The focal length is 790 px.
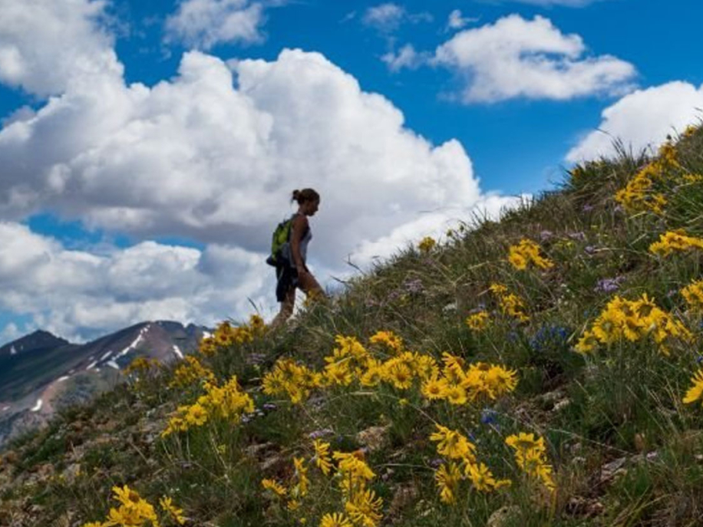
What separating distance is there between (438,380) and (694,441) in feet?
4.78

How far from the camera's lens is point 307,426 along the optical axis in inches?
232

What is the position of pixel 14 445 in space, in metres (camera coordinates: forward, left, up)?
(12.22, 5.21, -2.81)

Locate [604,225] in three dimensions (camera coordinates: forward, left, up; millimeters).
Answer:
(8435, -2733, 406)

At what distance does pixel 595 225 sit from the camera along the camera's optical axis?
8647 millimetres

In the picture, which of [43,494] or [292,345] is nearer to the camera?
[43,494]

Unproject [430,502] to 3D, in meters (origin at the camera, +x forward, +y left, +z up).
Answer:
(3.84, -0.39, -1.17)

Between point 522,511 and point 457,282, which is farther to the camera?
point 457,282

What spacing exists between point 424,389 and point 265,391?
194cm

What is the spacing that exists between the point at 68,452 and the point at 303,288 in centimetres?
470

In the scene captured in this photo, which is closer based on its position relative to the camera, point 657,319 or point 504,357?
point 657,319

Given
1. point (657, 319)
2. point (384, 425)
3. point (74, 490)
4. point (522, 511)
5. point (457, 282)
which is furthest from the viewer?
point (457, 282)

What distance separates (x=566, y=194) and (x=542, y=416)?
7.36 m

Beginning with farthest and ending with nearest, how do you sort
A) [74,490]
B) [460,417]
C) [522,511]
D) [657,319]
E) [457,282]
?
[457,282], [74,490], [460,417], [657,319], [522,511]

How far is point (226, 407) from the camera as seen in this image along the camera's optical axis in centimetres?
538

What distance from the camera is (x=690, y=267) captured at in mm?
5926

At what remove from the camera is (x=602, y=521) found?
3.08 m

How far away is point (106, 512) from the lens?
600cm

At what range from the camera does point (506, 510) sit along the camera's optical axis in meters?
3.37

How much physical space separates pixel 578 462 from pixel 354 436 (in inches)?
67.1

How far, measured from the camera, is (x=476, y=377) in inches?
146

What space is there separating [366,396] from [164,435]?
1393mm

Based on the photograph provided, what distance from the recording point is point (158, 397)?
10267 mm
